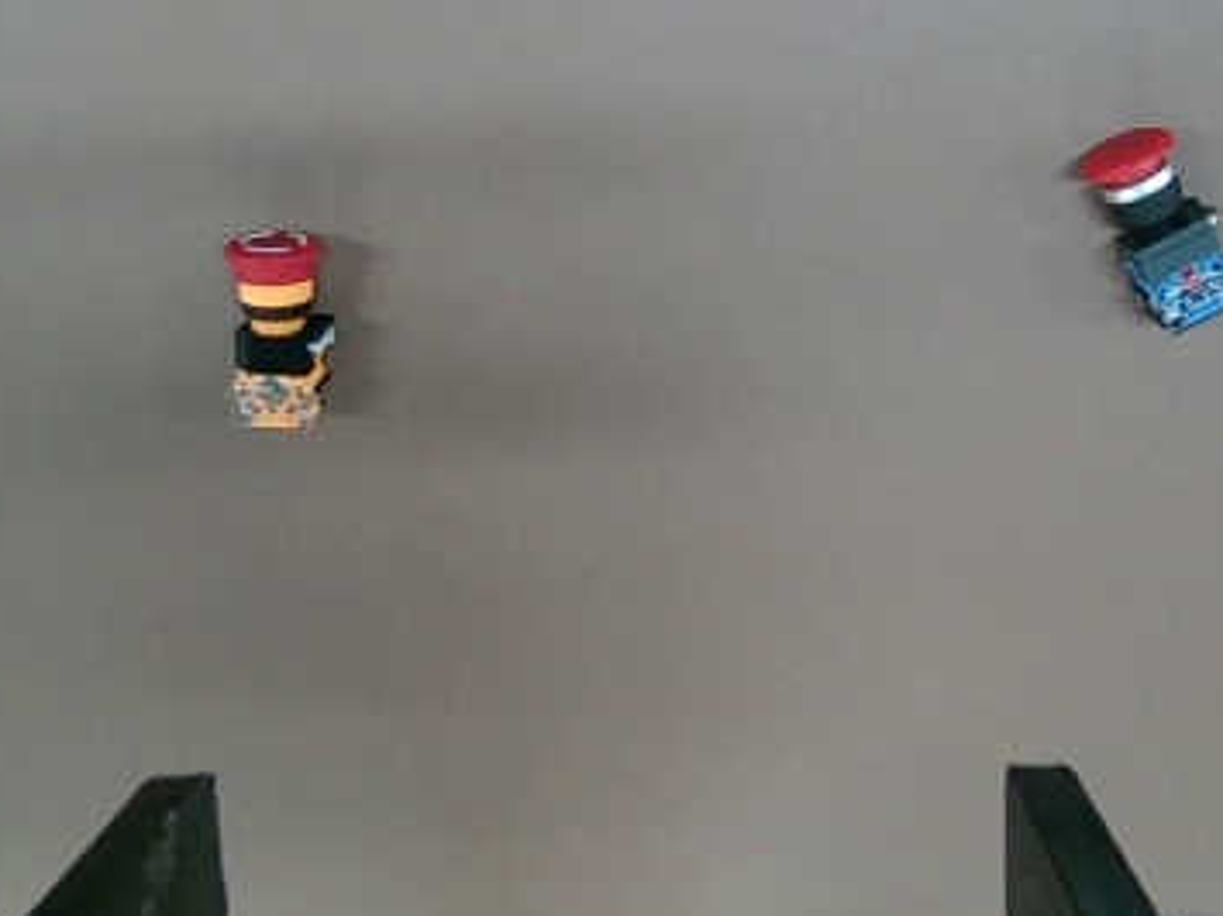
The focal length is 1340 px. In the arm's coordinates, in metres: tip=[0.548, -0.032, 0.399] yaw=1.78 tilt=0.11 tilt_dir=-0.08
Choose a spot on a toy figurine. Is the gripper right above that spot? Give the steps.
Toy figurine: at (1179, 266)
Where the gripper would land: (696, 237)
Error right in the picture ≈ 0.193 m
Error up in the picture ≈ -0.008 m
Picture right, in the arm's axes = (cos(yaw), sin(yaw)) = (cos(1.78), sin(1.78)) = (-0.208, 0.978)
Picture up, in the arm's axes = (-sin(yaw), cos(yaw)) = (-0.978, -0.208)
Move = error right × picture right + error up × picture up = 0.193 × (-0.208, 0.978) + (-0.008) × (-0.978, -0.208) = (-0.032, 0.190) m
Target = tip + move = (0.548, -0.032) + (-0.032, 0.190) = (0.516, 0.158) m
Distance to move = √((-0.032)² + 0.190²) = 0.193 m
Lined up (within 0.02 m)? 0.193 ≥ 0.02, so no
